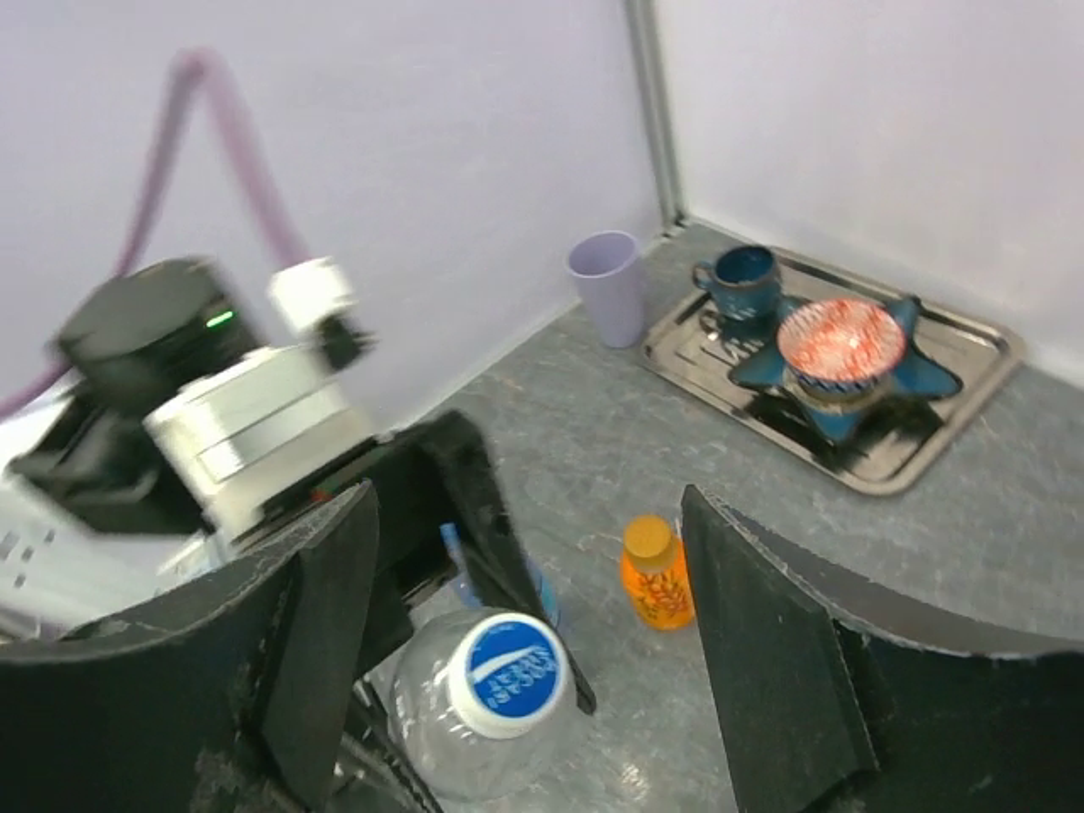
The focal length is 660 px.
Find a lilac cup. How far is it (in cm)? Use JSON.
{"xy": [607, 271], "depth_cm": 81.7}
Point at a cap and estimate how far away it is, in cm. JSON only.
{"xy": [510, 664], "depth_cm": 17.8}
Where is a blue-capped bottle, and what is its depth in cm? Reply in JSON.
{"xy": [483, 690], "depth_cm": 17.4}
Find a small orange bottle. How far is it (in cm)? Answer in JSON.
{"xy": [652, 559], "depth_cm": 51.8}
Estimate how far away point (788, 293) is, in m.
0.822
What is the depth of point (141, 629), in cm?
7.5
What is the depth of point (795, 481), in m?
0.652
